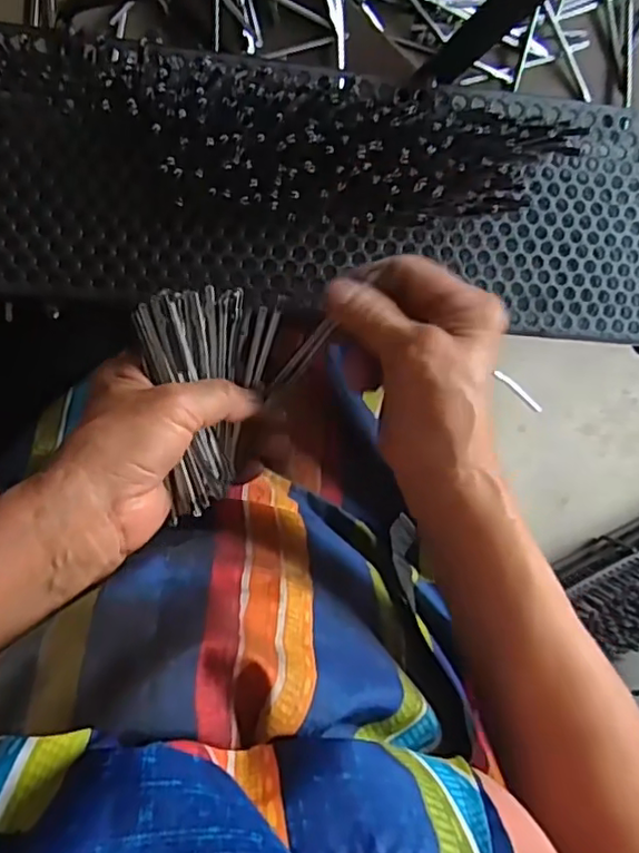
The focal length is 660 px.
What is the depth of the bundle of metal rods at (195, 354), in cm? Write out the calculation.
Opposite edges: (154, 294), (199, 516)
Real size ≈ 11.9 cm
Apparent size = sqrt((199 - 154)^2 + (516 - 294)^2) = 227 px
Depth = focal length * real size / apparent size = 660 * 11.9 / 227 = 34.6 cm
